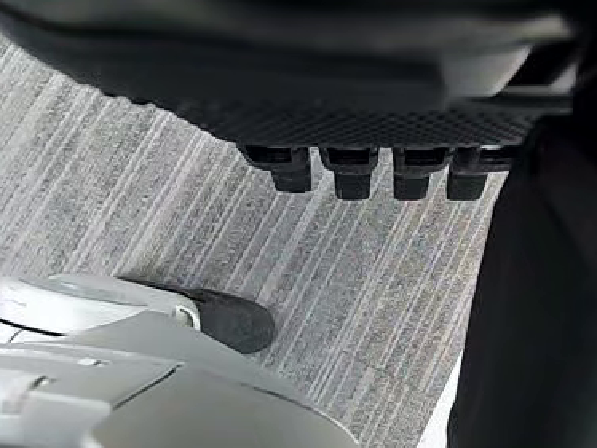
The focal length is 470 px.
measured depth of the point at (x=283, y=314) = 61 centimetres.
estimated depth of the point at (x=122, y=421) = 7 centimetres.
the point at (x=243, y=373) distance from lens = 20 centimetres.
